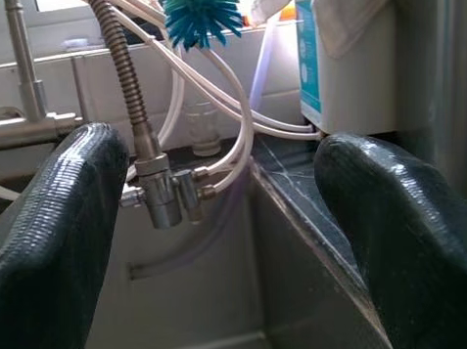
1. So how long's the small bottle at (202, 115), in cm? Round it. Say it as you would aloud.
six centimetres
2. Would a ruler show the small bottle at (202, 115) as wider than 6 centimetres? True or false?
false
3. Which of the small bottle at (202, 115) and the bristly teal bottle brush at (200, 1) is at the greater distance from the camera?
the small bottle
